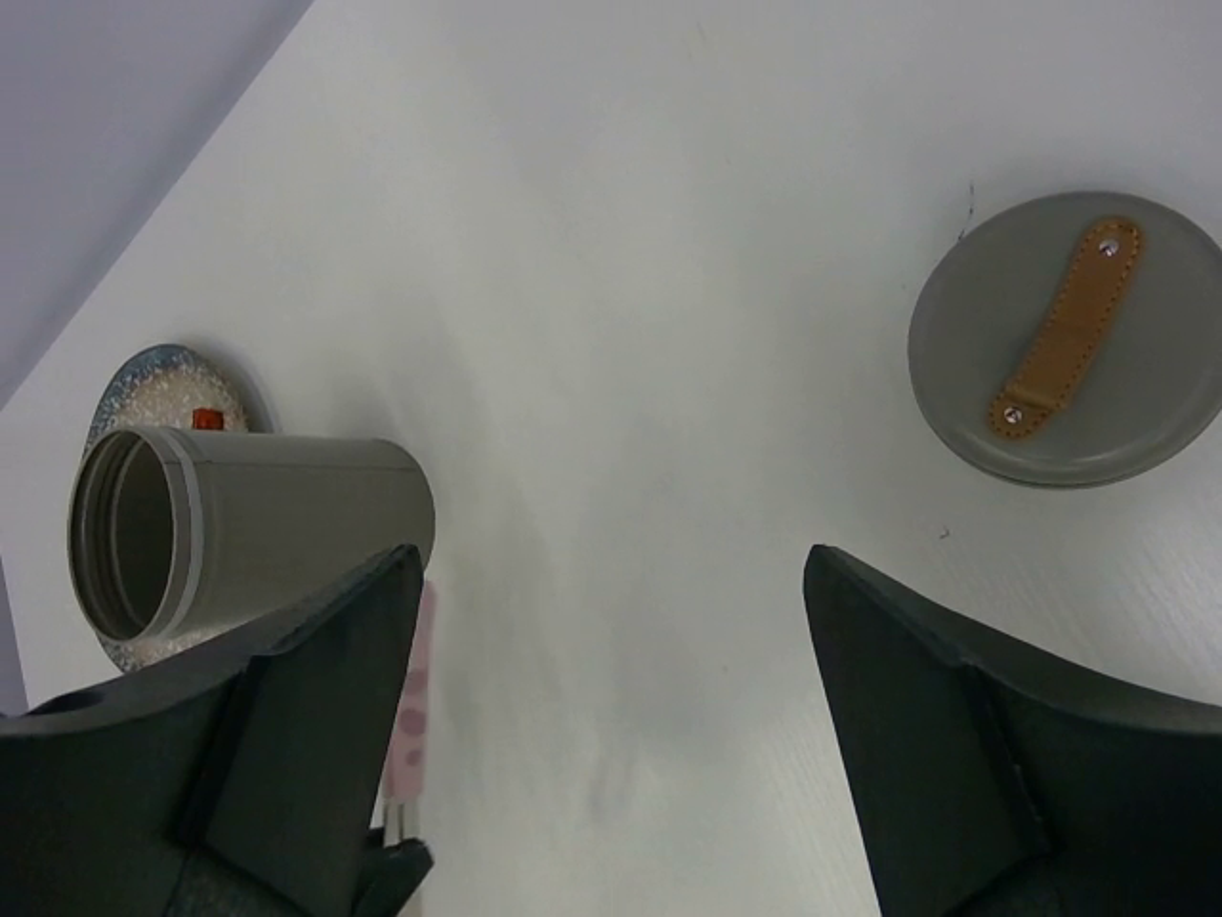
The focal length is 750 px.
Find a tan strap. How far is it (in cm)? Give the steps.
Position in the image: (1054, 367)
Edges: (1011, 438), (1130, 221)
Span in pixels = √((1130 − 1011)² + (438 − 221)²) = 247 px
Real span ≈ 8.2 cm
Depth = focal length × real span / span in pixels = 750 × 8.2 / 247 = 24.9 cm
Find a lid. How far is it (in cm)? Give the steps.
Position in the image: (1148, 396)
Edges: (1065, 195), (1065, 486)
Span in pixels = 486 − 195 = 291 px
Real span ≈ 10.6 cm
Depth = focal length × real span / span in pixels = 750 × 10.6 / 291 = 27.3 cm
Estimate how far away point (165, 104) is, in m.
0.567
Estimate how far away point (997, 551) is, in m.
0.296
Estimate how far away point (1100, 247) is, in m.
0.257
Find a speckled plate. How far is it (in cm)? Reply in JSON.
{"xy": [167, 381], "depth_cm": 60.2}
